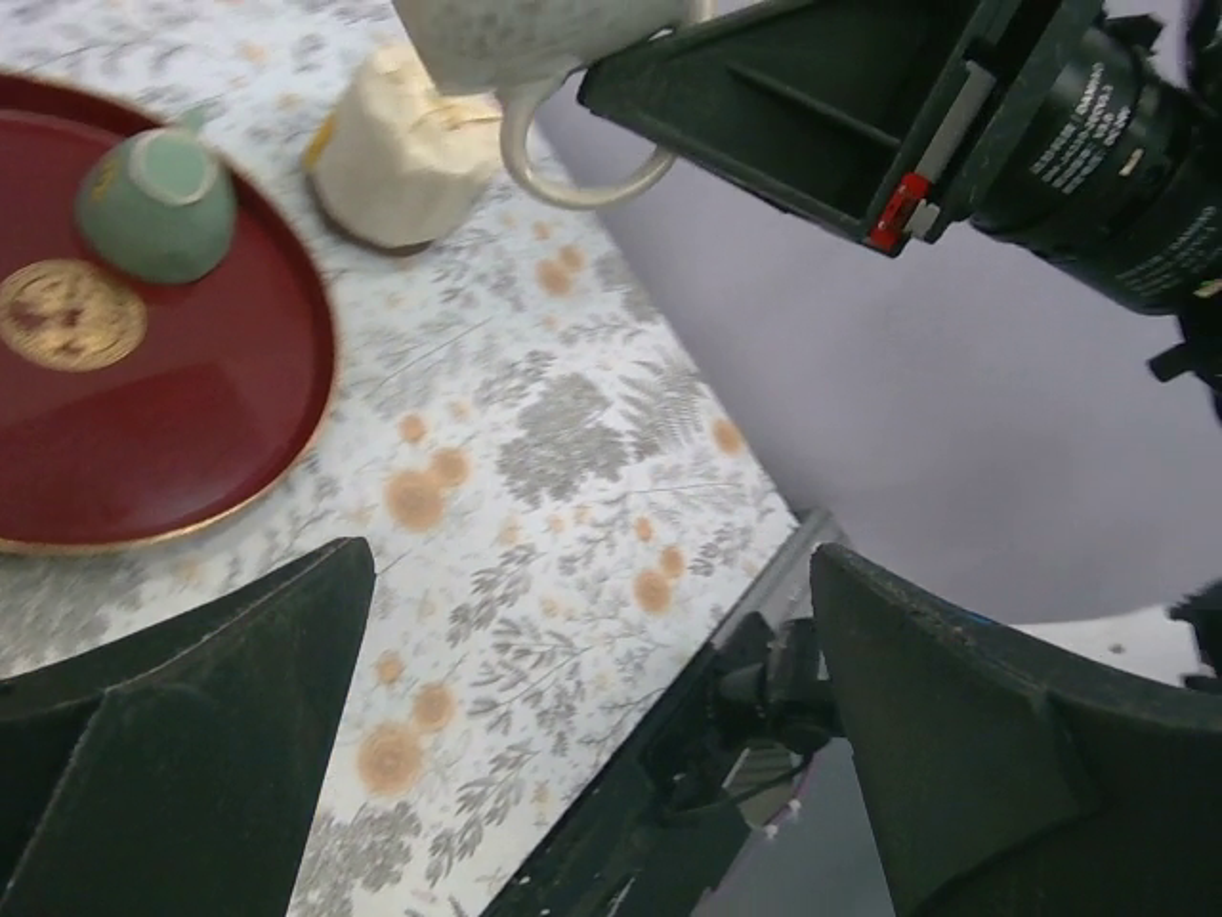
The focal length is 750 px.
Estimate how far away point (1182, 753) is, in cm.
5.5
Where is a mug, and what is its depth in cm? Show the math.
Location: (155, 201)
Endpoints: (89, 241), (230, 179)
Size in pixels = sqrt((230 - 89)**2 + (241 - 179)**2) = 154 px
Real size ~ 8.9 cm
Depth = focal length * real size / size in pixels = 750 * 8.9 / 154 = 43.3 cm
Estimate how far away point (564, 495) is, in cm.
61.5
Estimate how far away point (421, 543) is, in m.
0.52
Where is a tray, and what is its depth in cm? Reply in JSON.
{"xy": [155, 411], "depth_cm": 44.1}
